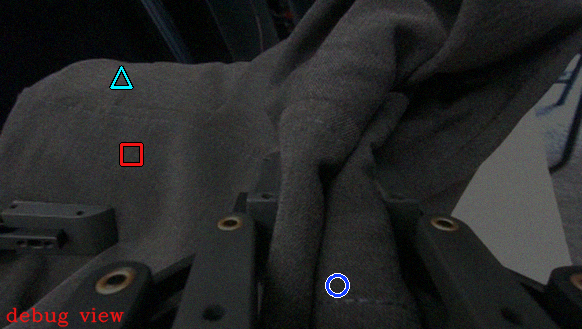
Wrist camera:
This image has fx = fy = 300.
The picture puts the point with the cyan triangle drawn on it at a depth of 5.9 inches.
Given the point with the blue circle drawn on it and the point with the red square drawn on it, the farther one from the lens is the point with the red square drawn on it.
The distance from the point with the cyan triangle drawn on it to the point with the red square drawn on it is 2.0 inches.
